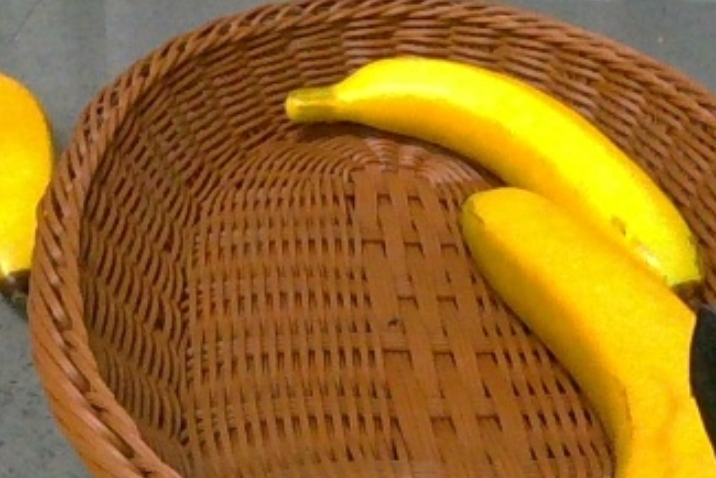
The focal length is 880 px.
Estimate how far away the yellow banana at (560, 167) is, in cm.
38.4
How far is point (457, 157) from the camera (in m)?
0.41
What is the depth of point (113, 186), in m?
0.32
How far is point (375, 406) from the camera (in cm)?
28.2
